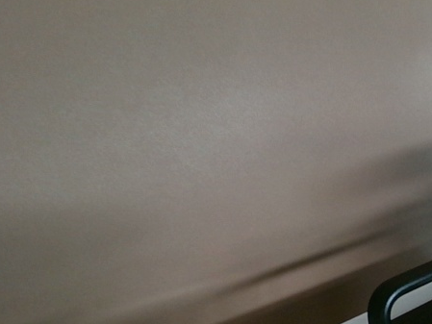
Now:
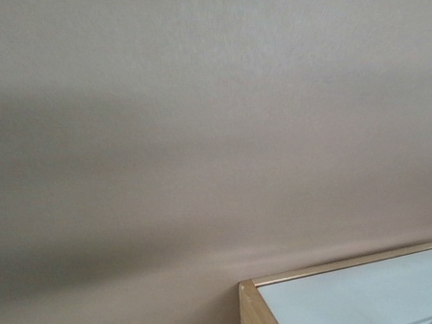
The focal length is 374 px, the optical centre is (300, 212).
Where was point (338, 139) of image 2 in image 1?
[278, 232]
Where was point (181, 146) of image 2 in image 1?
[115, 272]
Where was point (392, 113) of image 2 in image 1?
[327, 197]
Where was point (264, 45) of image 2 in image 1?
[186, 160]
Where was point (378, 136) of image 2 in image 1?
[318, 220]
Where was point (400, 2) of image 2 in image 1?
[312, 98]
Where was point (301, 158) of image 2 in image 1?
[244, 257]
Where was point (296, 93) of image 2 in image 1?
[227, 198]
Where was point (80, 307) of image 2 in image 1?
out of view
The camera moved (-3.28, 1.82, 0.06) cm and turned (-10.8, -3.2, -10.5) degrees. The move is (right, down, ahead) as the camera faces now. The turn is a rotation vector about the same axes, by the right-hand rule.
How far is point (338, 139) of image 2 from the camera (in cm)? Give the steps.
Same point in image 1: (278, 232)
Lens distortion: small
Corrected for the turn = (278, 232) rotated by (10.8, 3.2, 10.5) degrees = (302, 159)
Shift in x = 302 - 338 = -36 px
Pixels from centre = 302 - 300 = 2 px
Depth = (focal length * move right - pixels from centre * move ahead) / shift = (374 * (-3.28) - 2 * 0.06) / (-36) = (-1226.72 - 0.12) / (-36) = -1226.84 / (-36) = 34.1 cm
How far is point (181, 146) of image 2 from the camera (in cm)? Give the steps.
Same point in image 1: (115, 272)
Lens distortion: small
Corrected for the turn = (115, 272) rotated by (10.8, 3.2, 10.5) degrees = (140, 169)
Shift in x = 140 - 181 = -41 px
Pixels from centre = 140 - 300 = -160 px
Depth = (focal length * move right - pixels from centre * move ahead) / shift = (374 * (-3.28) - (-160) * 0.06) / (-41) = (-1226.72 - (-9.6)) / (-41) = -1217.12 / (-41) = 29.7 cm
